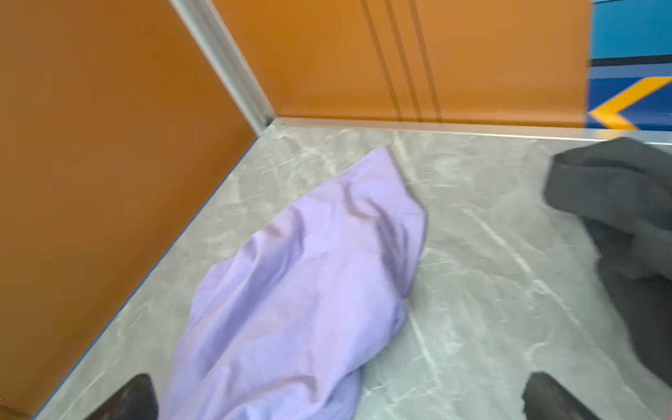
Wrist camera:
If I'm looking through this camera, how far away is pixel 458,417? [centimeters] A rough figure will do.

34 centimeters

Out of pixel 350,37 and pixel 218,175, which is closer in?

pixel 350,37

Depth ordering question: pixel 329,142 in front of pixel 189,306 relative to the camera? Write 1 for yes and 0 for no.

0

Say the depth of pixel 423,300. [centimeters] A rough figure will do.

42 centimeters

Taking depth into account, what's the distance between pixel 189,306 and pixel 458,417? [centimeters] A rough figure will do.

39 centimeters

